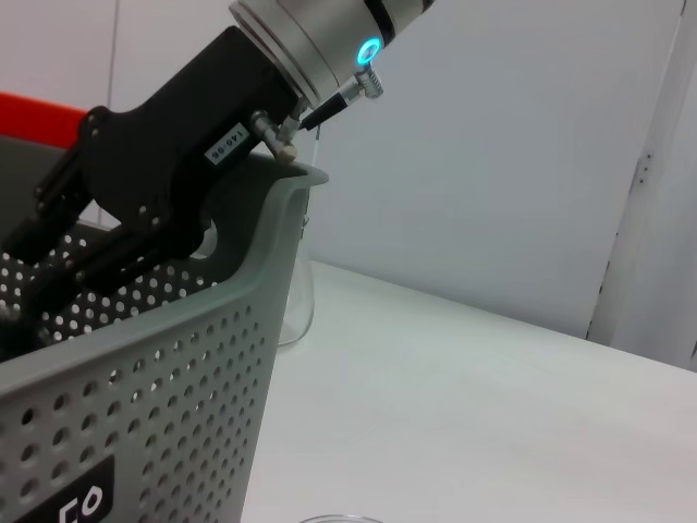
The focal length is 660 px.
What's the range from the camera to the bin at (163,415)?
Relative to the camera, the bin at (163,415) sits at a depth of 22.3 centimeters.
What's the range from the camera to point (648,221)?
Relative to the camera, point (648,221) sits at a depth of 80.6 centimeters.
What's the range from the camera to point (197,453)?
Relative to the camera, point (197,453) sits at a depth of 25.8 centimeters.
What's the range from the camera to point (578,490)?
Relative to the camera, point (578,490) sits at a depth of 45.9 centimeters.
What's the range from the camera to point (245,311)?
Relative to the camera, point (245,311) sits at a depth of 26.8 centimeters.
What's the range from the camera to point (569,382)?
Relative to the camera, point (569,382) sits at a depth of 65.3 centimeters.
